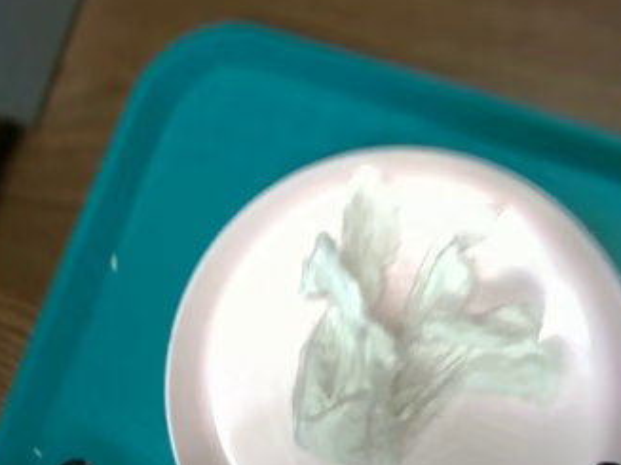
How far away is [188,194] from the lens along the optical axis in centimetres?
29.4

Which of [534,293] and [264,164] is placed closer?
[534,293]

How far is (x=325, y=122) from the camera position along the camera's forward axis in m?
0.281

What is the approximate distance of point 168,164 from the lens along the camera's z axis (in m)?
0.300

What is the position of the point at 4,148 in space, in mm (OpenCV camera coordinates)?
(-157, -42, 326)

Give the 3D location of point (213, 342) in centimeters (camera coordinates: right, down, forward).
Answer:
(-4.1, 4.7, 26.4)

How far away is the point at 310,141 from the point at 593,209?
4.88 inches

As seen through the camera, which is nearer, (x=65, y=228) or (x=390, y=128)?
(x=390, y=128)

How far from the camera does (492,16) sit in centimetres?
27.1

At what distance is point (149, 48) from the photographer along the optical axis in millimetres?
317

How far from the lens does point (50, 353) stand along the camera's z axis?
0.294 m

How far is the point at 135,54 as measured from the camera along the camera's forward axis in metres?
0.318

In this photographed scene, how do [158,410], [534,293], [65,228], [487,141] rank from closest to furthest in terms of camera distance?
[534,293] < [487,141] < [158,410] < [65,228]

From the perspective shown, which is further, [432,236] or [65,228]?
[65,228]

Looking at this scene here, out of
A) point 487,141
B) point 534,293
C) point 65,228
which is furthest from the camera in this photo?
point 65,228

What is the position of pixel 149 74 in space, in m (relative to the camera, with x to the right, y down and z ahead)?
(-0.075, -0.073, 0.295)

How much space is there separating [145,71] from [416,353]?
179mm

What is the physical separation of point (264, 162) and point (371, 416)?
0.403 feet

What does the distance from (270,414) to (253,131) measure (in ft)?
0.420

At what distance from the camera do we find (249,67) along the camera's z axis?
29.6 cm

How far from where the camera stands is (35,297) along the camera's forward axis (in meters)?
0.310

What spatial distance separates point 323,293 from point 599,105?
0.454ft

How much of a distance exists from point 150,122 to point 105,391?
129 mm
